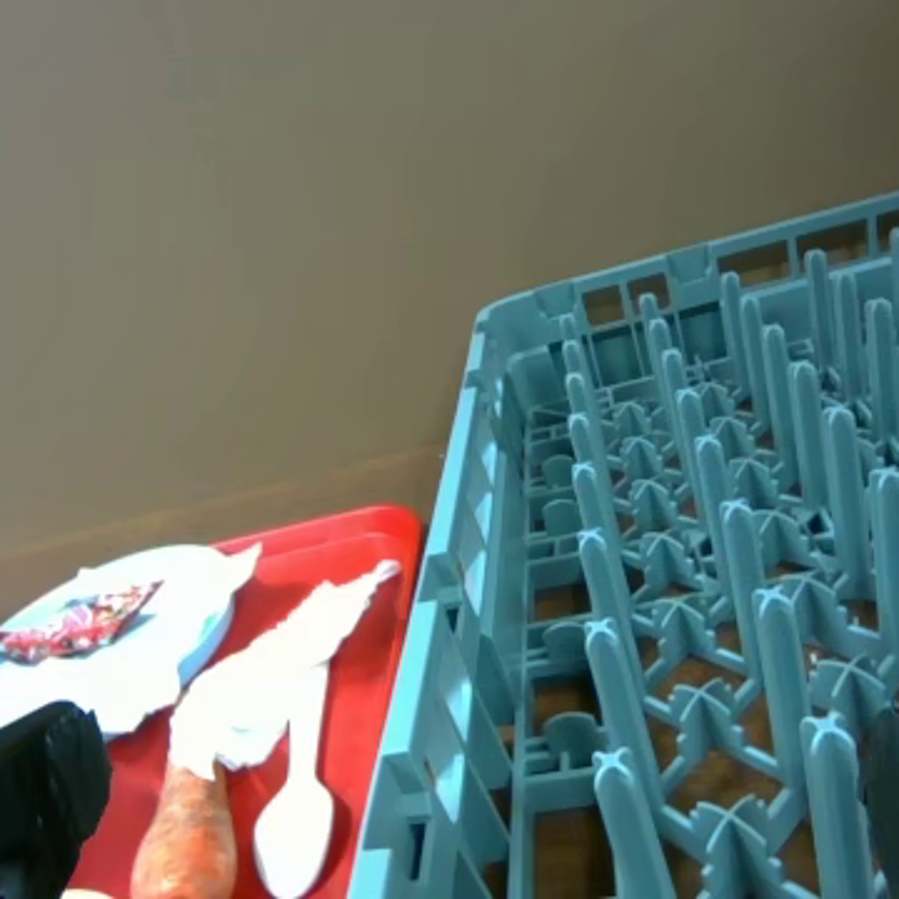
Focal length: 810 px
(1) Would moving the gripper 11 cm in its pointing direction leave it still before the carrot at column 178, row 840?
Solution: Yep
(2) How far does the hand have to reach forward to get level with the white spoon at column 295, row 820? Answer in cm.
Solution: About 16.4 cm
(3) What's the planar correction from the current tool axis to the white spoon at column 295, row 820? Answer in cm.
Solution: Left by 7.6 cm and down by 20.4 cm
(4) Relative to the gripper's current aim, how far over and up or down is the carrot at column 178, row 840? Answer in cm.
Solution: Left by 11.3 cm and down by 18.7 cm
